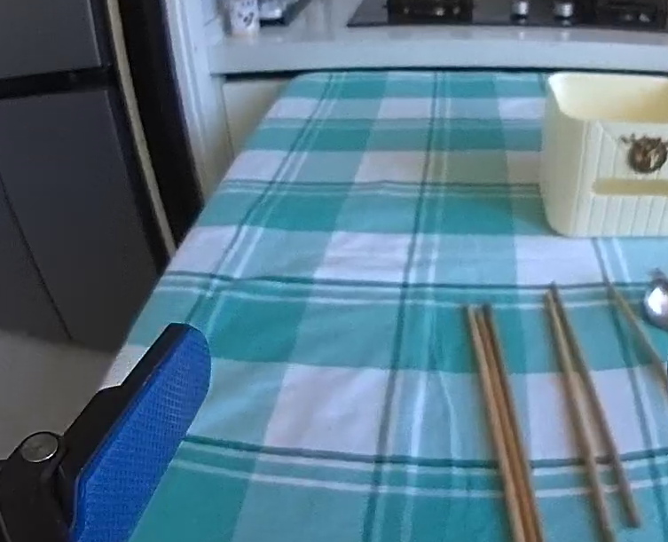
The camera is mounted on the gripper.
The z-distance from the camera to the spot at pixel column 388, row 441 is 35.4 centimeters.
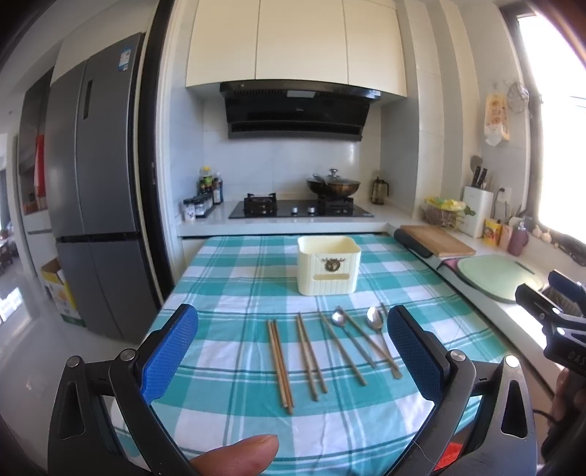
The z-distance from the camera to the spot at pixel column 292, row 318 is 51.2 centimeters.
